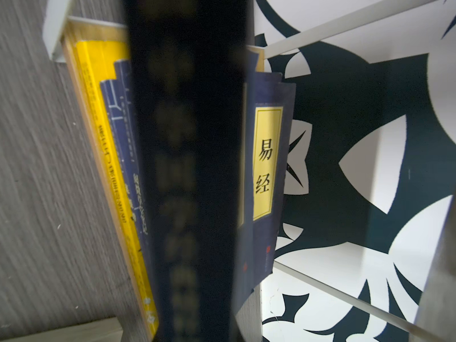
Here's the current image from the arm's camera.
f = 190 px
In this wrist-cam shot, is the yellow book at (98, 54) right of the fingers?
No.
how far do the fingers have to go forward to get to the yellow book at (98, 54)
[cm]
5.1
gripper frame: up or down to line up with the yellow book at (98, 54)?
up
